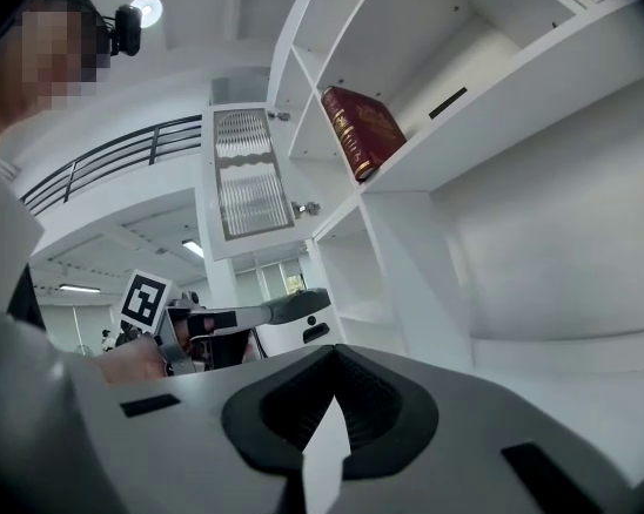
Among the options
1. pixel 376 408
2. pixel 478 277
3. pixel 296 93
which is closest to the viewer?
pixel 376 408

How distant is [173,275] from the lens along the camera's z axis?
389.9cm

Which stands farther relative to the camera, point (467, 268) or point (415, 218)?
point (467, 268)

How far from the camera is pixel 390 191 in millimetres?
339

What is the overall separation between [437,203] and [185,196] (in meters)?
2.25

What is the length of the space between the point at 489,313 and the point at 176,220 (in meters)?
3.43

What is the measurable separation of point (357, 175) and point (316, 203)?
1.079 feet

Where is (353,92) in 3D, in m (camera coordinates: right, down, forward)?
(0.062, -0.362, 0.300)

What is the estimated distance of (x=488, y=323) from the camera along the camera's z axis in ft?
1.17

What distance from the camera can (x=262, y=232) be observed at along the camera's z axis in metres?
0.51

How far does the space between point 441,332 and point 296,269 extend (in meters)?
5.91

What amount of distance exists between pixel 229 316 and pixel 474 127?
39.1 cm

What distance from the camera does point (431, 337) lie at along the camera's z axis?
30.3 centimetres

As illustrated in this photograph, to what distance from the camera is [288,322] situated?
91.2 cm

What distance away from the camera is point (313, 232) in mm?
565

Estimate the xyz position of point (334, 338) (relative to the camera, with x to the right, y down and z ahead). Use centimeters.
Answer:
(6.8, 47.7, 97.9)

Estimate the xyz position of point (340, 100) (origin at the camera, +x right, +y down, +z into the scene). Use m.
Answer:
(0.030, -0.304, 0.276)

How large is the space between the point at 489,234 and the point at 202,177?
82.5 centimetres

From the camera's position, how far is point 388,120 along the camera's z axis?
0.32 meters

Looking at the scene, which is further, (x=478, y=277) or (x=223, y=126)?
(x=223, y=126)

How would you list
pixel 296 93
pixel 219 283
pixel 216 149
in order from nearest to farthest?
pixel 216 149
pixel 296 93
pixel 219 283

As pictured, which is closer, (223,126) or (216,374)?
(216,374)

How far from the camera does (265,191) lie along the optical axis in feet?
1.78
